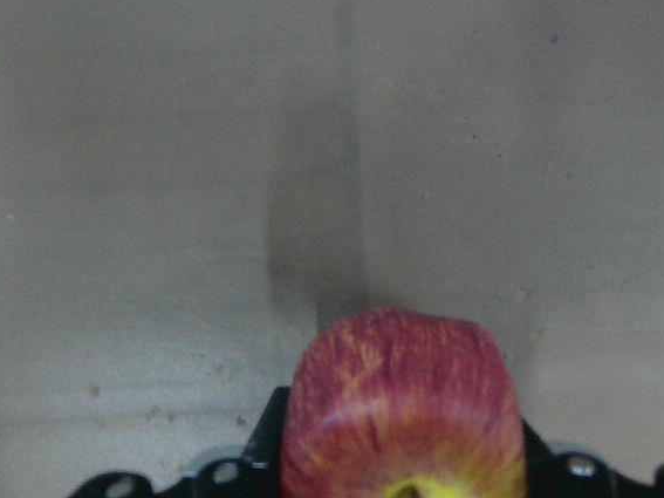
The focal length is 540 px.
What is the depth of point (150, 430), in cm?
17.4
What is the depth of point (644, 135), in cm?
16.6
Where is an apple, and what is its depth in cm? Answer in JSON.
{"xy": [403, 411], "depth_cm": 11.2}
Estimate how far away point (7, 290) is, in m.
0.17
